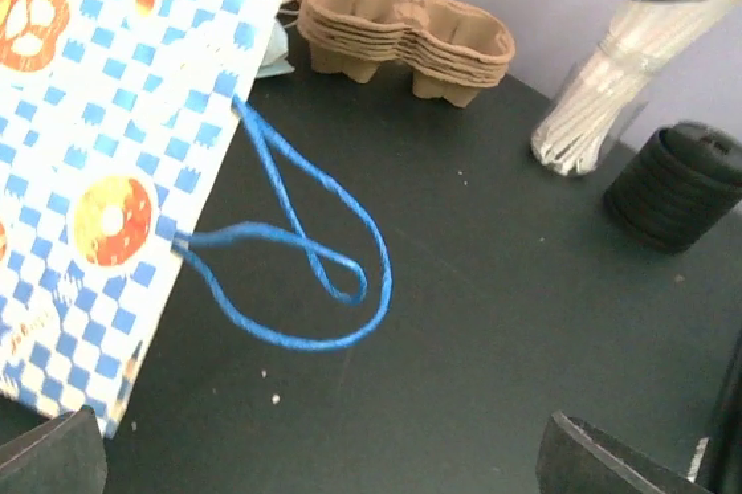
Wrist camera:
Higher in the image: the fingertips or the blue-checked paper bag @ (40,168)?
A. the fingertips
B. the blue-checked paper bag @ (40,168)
B
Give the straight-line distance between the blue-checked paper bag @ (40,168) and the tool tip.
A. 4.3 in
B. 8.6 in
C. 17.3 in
B
